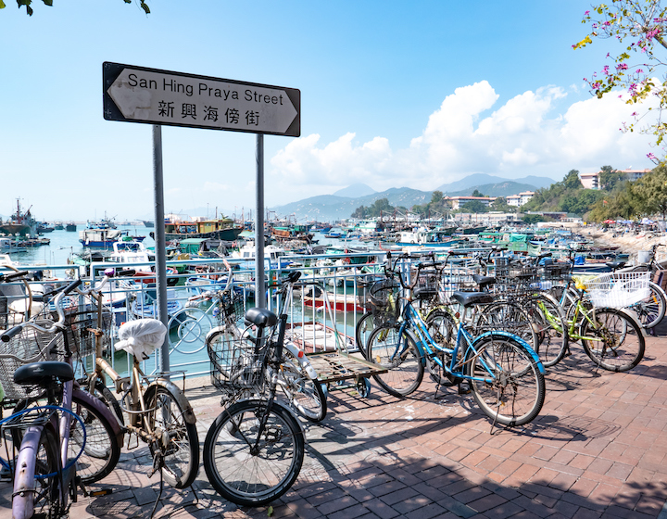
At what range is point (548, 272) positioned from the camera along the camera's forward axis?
5.44 m

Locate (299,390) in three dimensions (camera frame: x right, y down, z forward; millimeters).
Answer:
(-288, 1115, 3701)

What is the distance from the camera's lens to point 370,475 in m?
3.03

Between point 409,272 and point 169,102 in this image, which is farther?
point 409,272

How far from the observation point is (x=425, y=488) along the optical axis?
286 cm

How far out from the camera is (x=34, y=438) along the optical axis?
2211 millimetres

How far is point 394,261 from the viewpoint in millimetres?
5047

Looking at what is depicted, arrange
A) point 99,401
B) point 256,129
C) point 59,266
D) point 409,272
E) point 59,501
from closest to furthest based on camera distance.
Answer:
point 59,501
point 99,401
point 256,129
point 59,266
point 409,272

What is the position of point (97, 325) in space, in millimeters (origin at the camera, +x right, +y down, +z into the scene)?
(-1704, 479, 3145)

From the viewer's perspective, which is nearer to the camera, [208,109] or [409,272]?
[208,109]

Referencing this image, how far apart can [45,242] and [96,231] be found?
1141 inches

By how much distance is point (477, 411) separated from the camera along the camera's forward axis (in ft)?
13.5

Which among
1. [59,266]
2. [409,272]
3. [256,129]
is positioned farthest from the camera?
[409,272]

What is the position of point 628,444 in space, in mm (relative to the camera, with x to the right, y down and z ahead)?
(2332, 1461, 3439)

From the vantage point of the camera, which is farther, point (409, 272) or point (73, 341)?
point (409, 272)

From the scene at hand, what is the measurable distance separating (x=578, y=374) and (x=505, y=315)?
46.9 inches

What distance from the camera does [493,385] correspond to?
3.70 metres

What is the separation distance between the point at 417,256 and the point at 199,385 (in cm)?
285

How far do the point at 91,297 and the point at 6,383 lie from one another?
3.99 feet

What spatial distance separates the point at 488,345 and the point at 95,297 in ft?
10.5

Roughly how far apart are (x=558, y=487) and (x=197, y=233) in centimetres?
5316

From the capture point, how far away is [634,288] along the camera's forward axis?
5121mm

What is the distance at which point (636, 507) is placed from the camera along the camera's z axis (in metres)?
2.63
